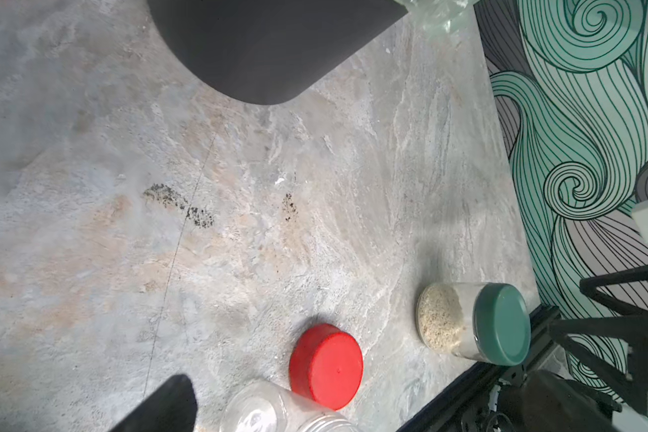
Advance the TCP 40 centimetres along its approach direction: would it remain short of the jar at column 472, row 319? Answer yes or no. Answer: no
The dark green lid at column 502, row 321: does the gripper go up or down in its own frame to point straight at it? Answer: Shift down.
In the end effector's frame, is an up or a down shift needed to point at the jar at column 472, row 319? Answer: It's down.
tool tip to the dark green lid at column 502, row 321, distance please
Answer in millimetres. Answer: I'd put it at 317 millimetres.
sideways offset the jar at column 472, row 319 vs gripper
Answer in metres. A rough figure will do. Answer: About 0.13 metres to the right.
